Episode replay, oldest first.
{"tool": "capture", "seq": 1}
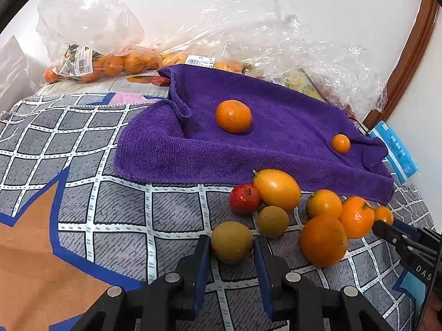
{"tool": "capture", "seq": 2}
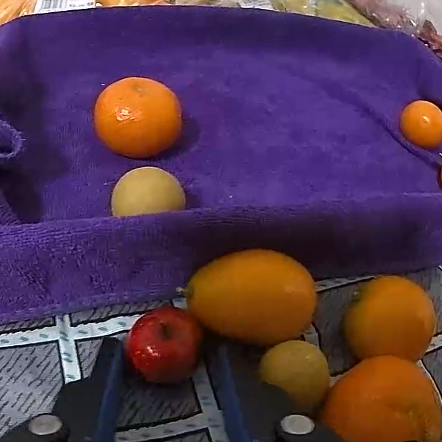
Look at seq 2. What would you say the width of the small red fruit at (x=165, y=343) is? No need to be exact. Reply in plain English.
Approximately 0.02 m.

